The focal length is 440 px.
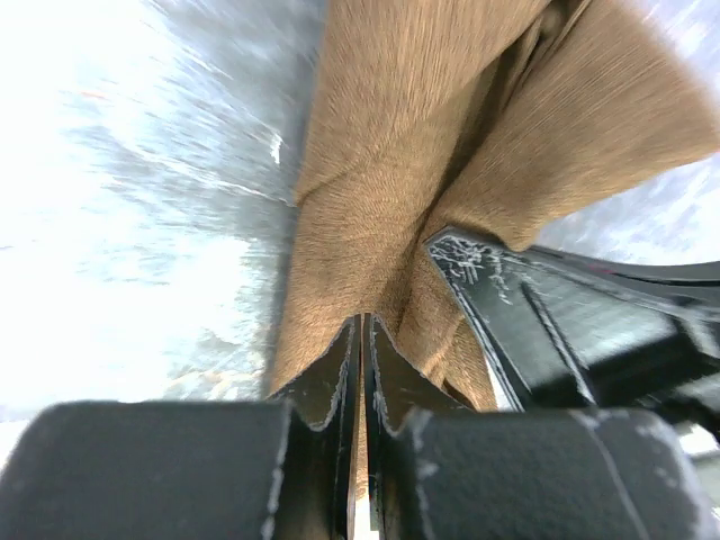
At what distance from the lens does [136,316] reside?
0.16 metres

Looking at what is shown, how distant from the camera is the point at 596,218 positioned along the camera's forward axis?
0.725 feet

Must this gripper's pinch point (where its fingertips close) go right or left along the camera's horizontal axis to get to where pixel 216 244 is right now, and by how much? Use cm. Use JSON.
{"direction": "left", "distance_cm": 5.0}

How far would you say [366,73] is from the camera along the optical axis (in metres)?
0.12

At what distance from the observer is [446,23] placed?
0.12m

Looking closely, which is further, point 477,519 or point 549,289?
point 549,289

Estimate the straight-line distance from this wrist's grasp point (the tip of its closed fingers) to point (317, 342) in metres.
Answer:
0.02

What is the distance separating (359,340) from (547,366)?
0.234 ft

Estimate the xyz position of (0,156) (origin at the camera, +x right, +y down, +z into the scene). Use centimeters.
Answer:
(-9.7, -3.1, 11.6)

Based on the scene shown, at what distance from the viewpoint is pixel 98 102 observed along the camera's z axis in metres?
0.12

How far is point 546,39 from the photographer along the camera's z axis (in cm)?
12.5

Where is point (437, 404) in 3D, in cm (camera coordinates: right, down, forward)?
(1.3, 2.4, 7.9)

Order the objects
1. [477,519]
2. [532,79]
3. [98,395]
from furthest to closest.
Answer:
[98,395]
[532,79]
[477,519]

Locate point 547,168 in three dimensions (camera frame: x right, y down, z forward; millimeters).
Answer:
(54, -31, 130)

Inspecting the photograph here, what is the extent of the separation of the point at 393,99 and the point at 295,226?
5.7cm

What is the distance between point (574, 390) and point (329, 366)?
3.86 inches

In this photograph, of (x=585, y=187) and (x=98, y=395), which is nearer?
(x=585, y=187)

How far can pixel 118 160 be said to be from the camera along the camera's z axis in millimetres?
127

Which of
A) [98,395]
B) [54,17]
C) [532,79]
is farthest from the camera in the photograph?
[98,395]

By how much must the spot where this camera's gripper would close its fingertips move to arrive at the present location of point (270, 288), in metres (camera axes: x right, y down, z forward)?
(-0.035, -0.012, 0.021)

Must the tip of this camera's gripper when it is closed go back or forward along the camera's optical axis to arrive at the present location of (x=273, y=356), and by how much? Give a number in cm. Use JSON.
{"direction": "forward", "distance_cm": 4.0}

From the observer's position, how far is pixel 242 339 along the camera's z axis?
178mm

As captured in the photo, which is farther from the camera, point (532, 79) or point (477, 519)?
point (532, 79)

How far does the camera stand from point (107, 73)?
0.12 meters

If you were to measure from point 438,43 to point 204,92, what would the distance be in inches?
2.68

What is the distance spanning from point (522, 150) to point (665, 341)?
2.93 inches
